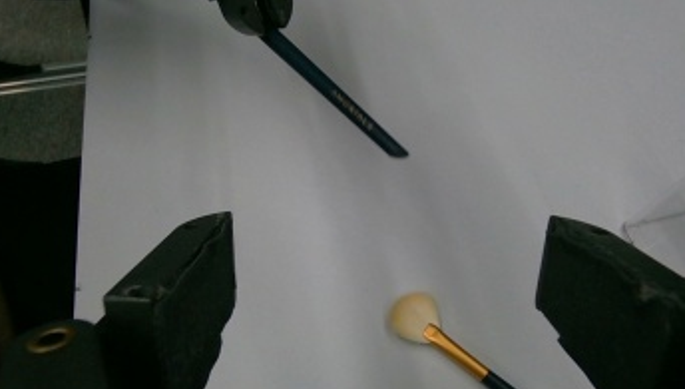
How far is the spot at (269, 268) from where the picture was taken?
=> Roughly 23.8 centimetres
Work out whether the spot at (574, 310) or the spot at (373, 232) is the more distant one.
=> The spot at (373, 232)
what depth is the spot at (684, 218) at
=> Roughly 21.1 centimetres
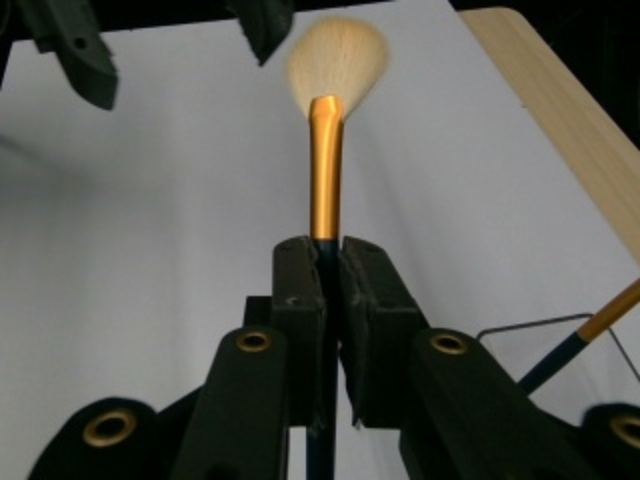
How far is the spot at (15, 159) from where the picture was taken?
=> Roughly 35.9 centimetres
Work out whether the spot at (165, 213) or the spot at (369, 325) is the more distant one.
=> The spot at (165, 213)
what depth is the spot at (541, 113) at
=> Roughly 46.6 centimetres
